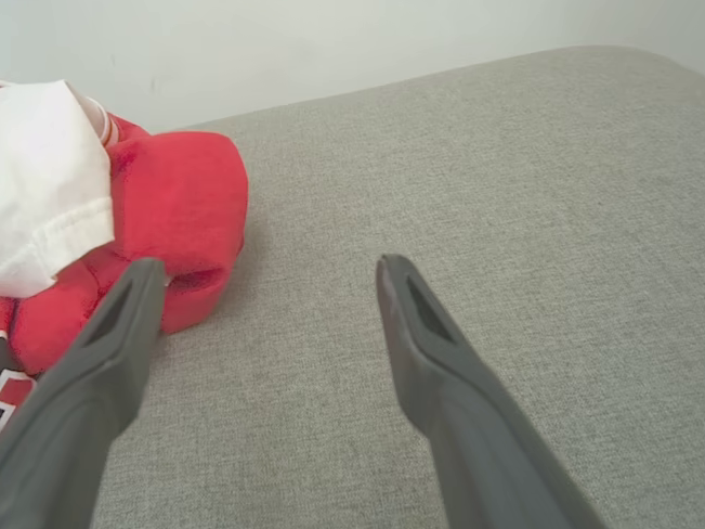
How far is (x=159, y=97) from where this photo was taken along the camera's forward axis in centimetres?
60.7

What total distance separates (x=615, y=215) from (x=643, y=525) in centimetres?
15.9

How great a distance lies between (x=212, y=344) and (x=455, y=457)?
0.622 feet

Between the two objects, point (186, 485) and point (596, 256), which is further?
point (596, 256)

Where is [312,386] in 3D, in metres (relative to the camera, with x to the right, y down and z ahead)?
(-0.017, 0.052, 0.228)

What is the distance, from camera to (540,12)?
2.037 feet

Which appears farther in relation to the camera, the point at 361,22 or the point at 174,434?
the point at 361,22

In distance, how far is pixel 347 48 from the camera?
2.004 ft

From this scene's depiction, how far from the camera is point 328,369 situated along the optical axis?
23.4 cm

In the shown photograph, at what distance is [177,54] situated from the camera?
1.915 ft

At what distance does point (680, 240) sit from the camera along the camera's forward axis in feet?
0.90

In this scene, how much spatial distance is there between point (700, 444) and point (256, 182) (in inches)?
10.64

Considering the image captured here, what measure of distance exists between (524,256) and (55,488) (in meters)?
0.24

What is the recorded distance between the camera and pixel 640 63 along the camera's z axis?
1.529 feet

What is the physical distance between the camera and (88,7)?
0.54 metres

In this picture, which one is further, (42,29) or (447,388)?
(42,29)

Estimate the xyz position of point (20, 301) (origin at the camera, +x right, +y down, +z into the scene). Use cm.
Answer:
(-13.2, 1.5, 19.8)
